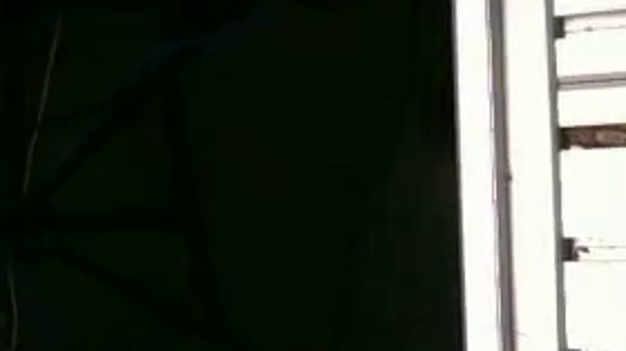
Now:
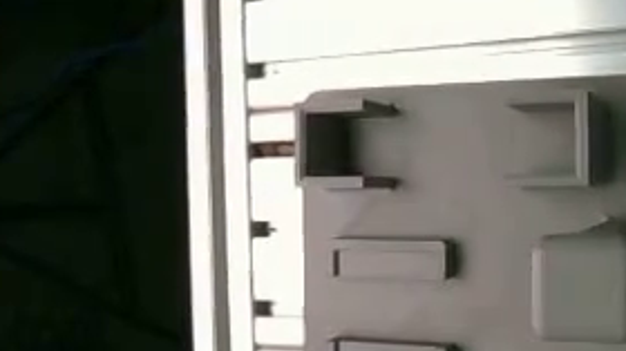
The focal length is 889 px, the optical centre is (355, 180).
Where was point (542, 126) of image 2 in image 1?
out of view
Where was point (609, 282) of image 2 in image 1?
out of view
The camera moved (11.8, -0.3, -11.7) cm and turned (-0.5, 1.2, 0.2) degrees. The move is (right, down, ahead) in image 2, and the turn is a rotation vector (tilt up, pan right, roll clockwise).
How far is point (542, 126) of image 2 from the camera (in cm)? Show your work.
Match in image 1: out of view, so can't triangulate
Depth: about 30.8 cm
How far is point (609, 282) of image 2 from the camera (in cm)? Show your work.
Match in image 1: out of view, so can't triangulate
Depth: about 21.0 cm
